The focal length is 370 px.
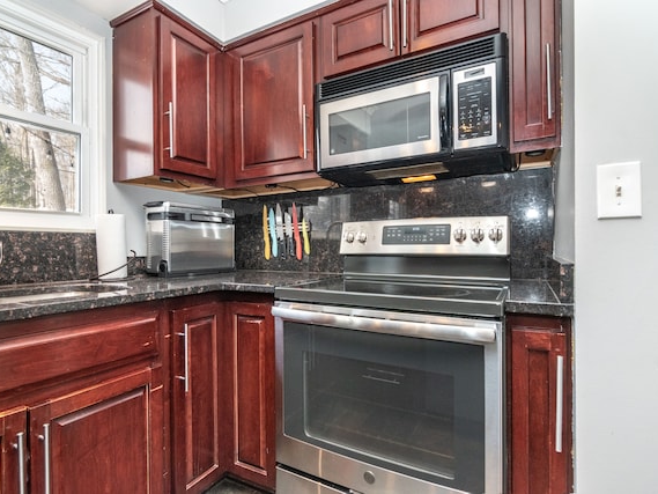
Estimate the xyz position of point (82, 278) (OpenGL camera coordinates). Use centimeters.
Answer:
(-113, -14, -166)

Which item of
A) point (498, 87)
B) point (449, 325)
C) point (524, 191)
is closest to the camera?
point (449, 325)

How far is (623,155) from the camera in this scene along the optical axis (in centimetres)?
93

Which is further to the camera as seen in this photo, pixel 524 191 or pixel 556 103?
pixel 524 191

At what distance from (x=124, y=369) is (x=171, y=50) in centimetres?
144

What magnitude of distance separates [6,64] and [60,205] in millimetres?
616

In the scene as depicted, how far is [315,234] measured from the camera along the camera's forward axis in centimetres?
206

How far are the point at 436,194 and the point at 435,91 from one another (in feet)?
1.64

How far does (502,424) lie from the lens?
3.51ft

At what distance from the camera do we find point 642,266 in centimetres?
91

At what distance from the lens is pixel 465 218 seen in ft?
5.17

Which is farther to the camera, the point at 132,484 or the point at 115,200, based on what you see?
the point at 115,200

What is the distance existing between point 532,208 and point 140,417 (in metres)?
1.71

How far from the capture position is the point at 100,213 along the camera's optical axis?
5.80ft

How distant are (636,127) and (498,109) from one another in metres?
0.49

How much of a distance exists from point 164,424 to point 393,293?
968 millimetres

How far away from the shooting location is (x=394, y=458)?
1.24 meters

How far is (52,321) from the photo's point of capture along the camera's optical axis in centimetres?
101

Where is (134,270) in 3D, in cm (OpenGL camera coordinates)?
(-101, -12, -187)

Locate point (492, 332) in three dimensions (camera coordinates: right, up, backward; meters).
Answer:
(0.46, -0.24, -1.05)

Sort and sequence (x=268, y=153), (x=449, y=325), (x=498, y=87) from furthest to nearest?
(x=268, y=153) → (x=498, y=87) → (x=449, y=325)

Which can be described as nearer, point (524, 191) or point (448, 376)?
point (448, 376)

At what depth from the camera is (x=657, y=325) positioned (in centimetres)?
90
